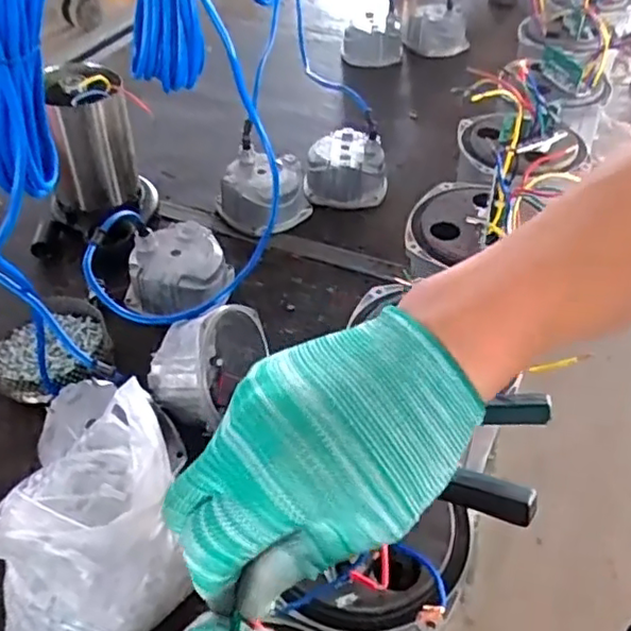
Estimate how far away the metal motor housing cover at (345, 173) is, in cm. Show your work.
Edge pixels: (305, 168), (386, 168)
Actual size ≈ 12.9 cm
Size in pixels = 386 − 305 = 81 px
Focal length ≈ 640 px
Depth = focal length × actual size / size in pixels = 640 × 12.9 / 81 = 101.9 cm
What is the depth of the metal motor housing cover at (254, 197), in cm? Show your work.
Edge pixels: (215, 205), (312, 205)
Actual size ≈ 14.5 cm
Size in pixels = 312 − 215 = 97 px
Depth = focal length × actual size / size in pixels = 640 × 14.5 / 97 = 95.7 cm
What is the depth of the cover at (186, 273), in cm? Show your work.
Edge pixels: (128, 270), (234, 270)
Actual size ≈ 13.7 cm
Size in pixels = 234 − 128 = 106 px
Depth = focal length × actual size / size in pixels = 640 × 13.7 / 106 = 82.7 cm
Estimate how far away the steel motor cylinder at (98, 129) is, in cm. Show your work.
Edge pixels: (85, 62), (99, 211)
Actual size ≈ 20.9 cm
Size in pixels = √((99 − 85)² + (211 − 62)²) = 150 px
Depth = focal length × actual size / size in pixels = 640 × 20.9 / 150 = 89.2 cm
